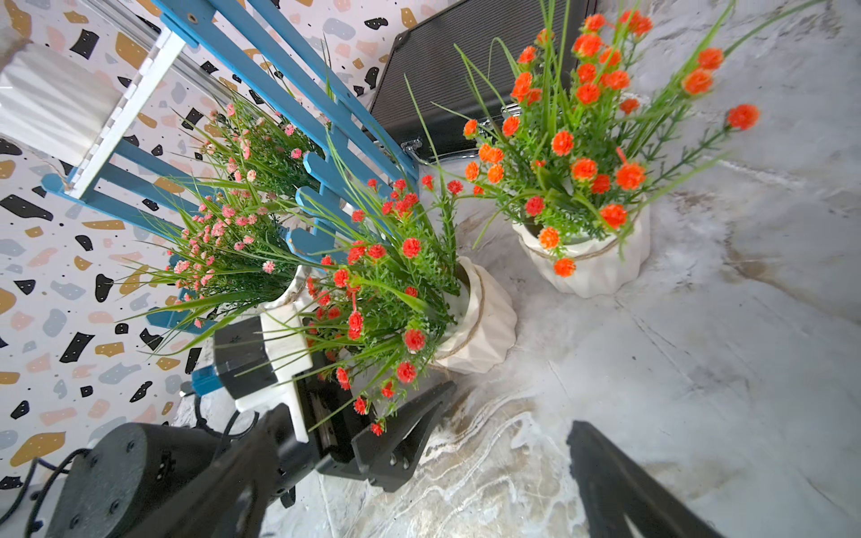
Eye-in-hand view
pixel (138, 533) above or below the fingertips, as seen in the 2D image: Below.
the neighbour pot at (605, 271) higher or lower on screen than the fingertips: Higher.
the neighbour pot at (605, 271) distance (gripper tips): 181 millimetres.
